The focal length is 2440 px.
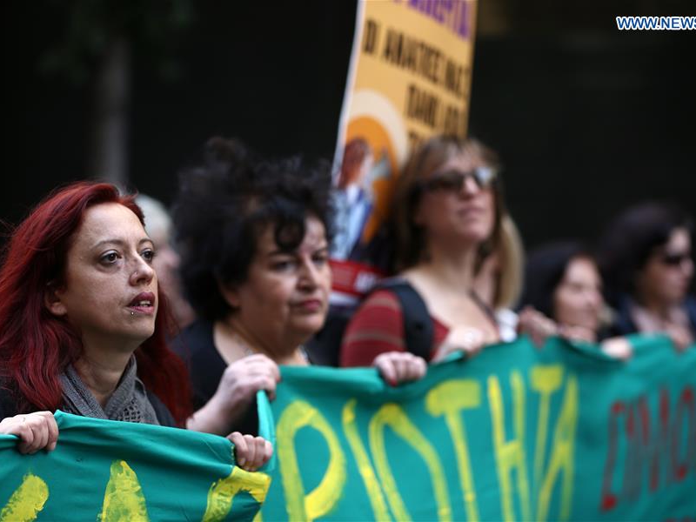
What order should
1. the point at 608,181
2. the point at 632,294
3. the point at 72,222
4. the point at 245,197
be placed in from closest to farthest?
the point at 72,222
the point at 245,197
the point at 632,294
the point at 608,181

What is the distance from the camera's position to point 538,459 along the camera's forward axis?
8.54m

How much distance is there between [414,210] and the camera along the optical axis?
28.7ft

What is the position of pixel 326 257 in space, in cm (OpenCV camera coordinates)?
(-6, -1, 705)

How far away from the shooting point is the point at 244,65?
18.1m

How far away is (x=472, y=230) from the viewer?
8.51 meters

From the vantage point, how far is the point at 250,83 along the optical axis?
18.1 metres

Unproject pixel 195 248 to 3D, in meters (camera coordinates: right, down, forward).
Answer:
(-0.44, -0.04, 7.11)

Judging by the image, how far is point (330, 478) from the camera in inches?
247

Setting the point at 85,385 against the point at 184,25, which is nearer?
the point at 85,385

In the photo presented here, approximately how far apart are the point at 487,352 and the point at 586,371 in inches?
56.9

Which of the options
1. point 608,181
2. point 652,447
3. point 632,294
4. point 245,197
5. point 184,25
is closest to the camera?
point 245,197

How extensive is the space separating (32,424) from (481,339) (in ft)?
12.3

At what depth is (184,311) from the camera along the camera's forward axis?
9.40m

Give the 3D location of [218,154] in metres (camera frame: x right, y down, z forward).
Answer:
(-0.39, -0.32, 7.30)

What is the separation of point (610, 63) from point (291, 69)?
97.2 inches

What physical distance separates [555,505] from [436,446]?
155 cm

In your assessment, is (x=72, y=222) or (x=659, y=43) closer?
(x=72, y=222)

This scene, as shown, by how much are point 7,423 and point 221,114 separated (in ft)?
45.6

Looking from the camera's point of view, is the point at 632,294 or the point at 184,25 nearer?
the point at 632,294

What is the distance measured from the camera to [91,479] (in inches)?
184

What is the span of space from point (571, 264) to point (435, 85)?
2.04m

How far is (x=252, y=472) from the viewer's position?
208 inches
